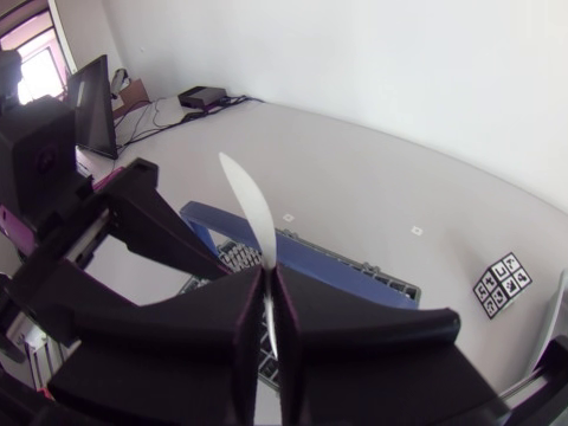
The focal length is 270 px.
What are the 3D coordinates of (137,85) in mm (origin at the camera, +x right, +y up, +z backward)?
(-1144, 992, -1717)

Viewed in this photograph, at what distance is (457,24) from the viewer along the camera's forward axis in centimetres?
35.7

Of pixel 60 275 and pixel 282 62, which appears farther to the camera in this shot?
pixel 282 62

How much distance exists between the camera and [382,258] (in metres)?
0.402

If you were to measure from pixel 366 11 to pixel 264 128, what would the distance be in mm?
453

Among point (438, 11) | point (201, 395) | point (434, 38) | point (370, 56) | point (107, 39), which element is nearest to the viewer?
point (201, 395)

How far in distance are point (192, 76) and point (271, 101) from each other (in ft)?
1.998

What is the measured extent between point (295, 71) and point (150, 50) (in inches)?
49.60

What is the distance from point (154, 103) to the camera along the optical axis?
1.270m

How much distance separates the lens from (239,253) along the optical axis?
30.2cm

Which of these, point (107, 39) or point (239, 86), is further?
point (107, 39)

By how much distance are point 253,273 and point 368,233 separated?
38.2 cm

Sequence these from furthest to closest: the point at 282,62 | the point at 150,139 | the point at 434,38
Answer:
the point at 150,139 > the point at 282,62 > the point at 434,38

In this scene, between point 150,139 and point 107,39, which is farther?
point 107,39

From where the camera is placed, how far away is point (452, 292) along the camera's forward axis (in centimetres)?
33.2

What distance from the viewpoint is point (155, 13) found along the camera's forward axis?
3.461ft

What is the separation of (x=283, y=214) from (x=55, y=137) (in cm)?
43.3

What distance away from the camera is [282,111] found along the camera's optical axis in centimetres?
85.7

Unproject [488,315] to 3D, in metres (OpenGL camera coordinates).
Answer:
(0.298, -0.152, -0.287)

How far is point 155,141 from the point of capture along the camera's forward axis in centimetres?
87.4

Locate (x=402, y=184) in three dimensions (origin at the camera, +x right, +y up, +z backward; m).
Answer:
(0.246, 0.057, -0.517)

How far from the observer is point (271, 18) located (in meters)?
0.668

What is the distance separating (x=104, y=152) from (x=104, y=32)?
190.2 cm
